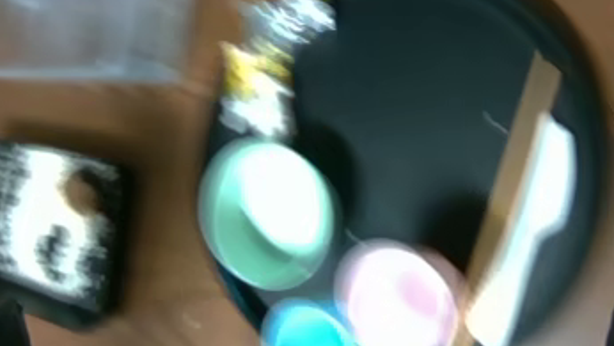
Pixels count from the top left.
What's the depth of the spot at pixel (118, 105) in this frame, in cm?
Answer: 65.4 cm or so.
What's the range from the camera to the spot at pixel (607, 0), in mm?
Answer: Close to 417 mm.
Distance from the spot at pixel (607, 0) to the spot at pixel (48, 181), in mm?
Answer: 621 mm
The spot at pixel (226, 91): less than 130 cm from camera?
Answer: Yep
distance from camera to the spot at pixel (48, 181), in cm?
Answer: The camera is 69.9 cm from the spot at pixel (48, 181).
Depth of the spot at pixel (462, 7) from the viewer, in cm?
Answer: Close to 46.5 cm.
